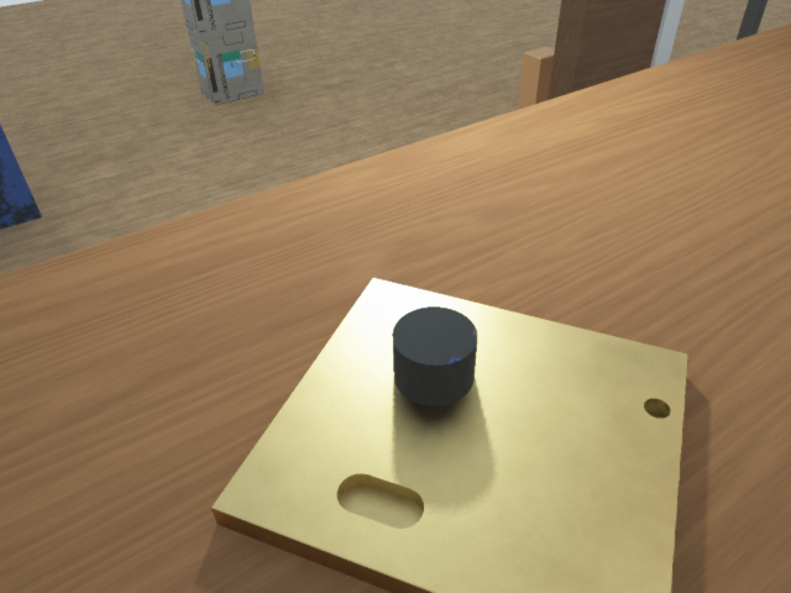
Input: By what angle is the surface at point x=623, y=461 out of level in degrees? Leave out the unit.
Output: 0
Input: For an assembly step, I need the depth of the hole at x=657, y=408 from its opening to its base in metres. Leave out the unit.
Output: 0.01
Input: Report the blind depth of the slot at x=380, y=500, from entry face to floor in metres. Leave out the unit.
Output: 0.01
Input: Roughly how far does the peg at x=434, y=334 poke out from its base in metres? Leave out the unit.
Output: 0.03
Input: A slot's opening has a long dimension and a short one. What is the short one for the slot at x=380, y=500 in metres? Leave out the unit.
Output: 0.02
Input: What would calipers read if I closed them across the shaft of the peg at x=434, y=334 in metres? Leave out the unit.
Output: 0.05
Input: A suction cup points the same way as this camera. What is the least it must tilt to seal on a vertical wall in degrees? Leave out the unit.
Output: 40
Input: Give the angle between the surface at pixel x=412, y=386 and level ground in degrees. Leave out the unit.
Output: 90
